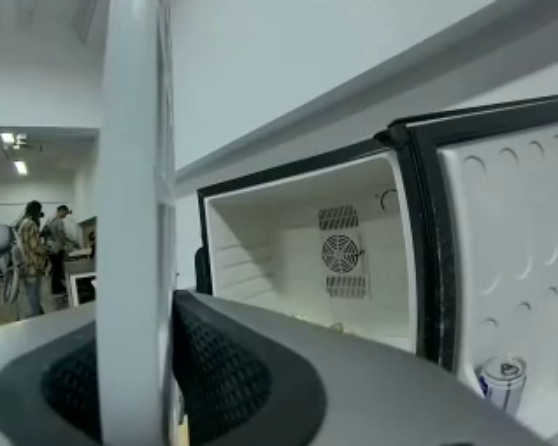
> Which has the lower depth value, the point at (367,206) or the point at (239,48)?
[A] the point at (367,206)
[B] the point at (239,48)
[A] the point at (367,206)
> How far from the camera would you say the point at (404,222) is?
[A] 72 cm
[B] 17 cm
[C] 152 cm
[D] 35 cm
[D] 35 cm
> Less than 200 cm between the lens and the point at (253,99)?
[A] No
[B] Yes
[B] Yes
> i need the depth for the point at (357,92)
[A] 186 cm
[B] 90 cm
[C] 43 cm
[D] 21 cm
[B] 90 cm
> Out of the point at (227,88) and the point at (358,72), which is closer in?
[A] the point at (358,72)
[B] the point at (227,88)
[A] the point at (358,72)
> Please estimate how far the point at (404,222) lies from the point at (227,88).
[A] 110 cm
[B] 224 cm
[A] 110 cm
